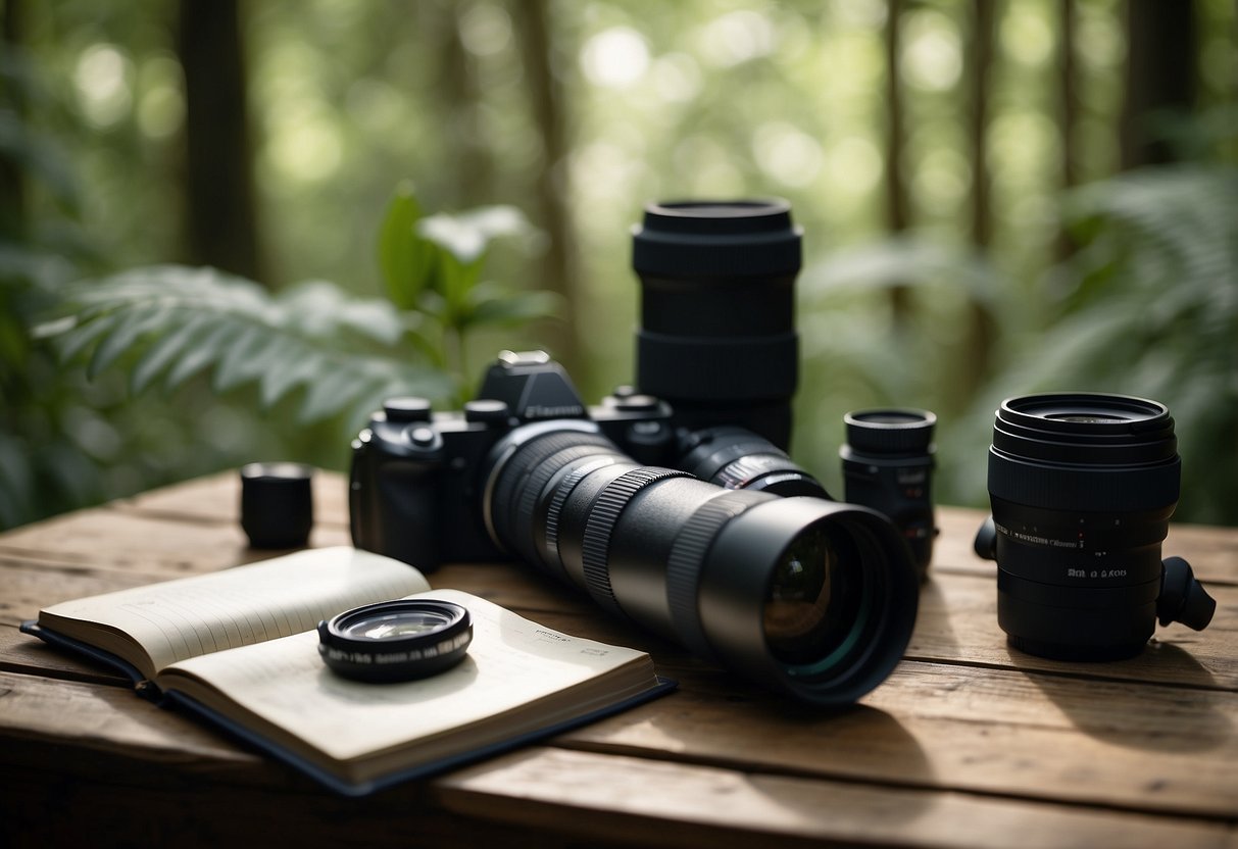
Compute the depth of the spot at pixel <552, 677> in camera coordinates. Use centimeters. 66.1
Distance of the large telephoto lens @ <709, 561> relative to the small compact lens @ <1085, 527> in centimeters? 15.2
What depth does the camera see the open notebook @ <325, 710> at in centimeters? 63.2
